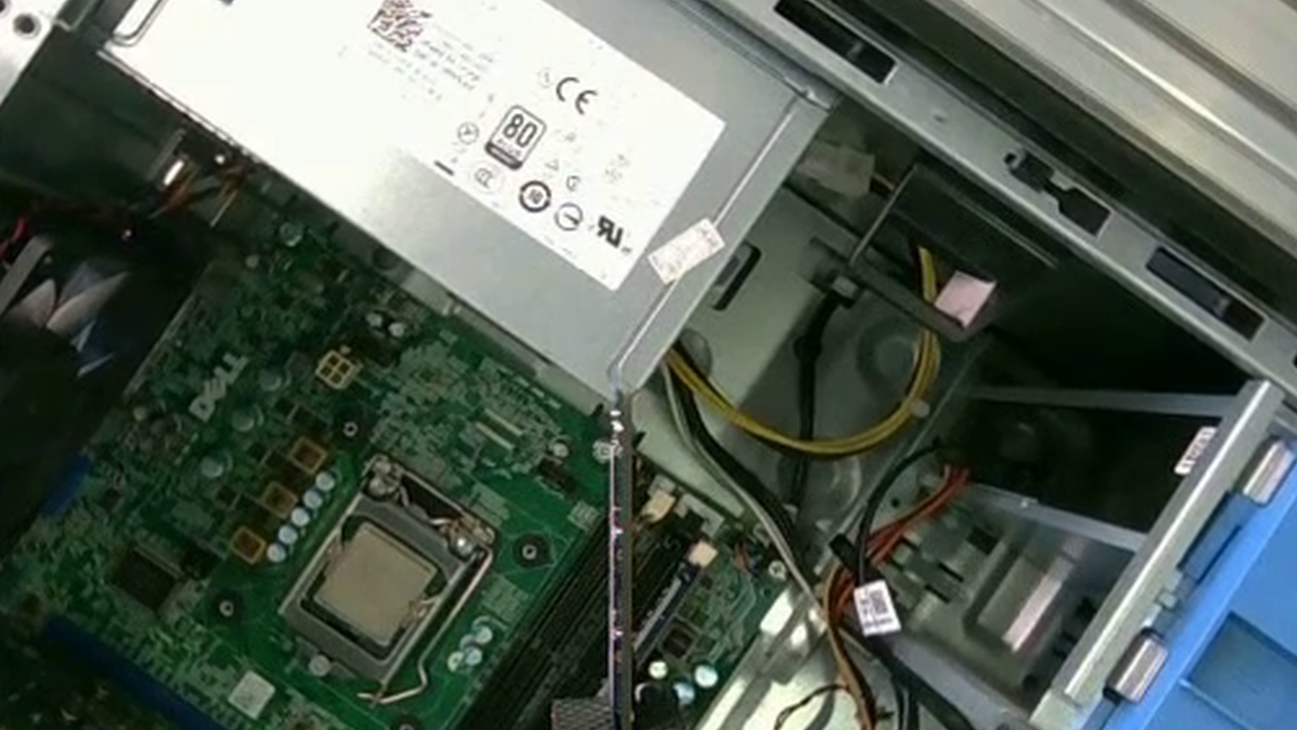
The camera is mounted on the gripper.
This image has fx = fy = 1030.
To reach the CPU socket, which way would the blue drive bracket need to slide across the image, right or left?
left
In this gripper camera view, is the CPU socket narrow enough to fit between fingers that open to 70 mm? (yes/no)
yes
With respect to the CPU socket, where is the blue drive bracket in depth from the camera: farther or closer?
closer
